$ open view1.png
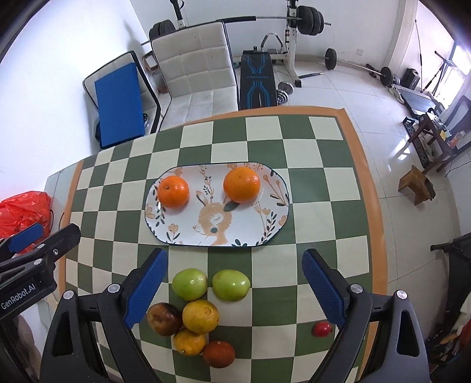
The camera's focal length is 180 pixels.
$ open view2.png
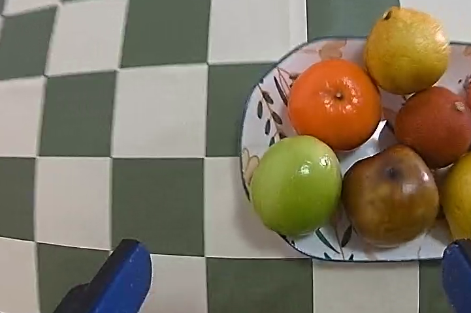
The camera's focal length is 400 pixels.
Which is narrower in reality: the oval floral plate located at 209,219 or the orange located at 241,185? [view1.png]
orange
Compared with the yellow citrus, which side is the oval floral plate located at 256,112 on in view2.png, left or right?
left
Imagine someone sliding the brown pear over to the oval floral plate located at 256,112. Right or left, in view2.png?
left
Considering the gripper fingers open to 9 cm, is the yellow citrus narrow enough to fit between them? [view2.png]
yes
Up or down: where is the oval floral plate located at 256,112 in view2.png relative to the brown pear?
up
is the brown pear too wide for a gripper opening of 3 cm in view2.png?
yes
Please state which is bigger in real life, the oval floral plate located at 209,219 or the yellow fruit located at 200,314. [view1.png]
oval floral plate
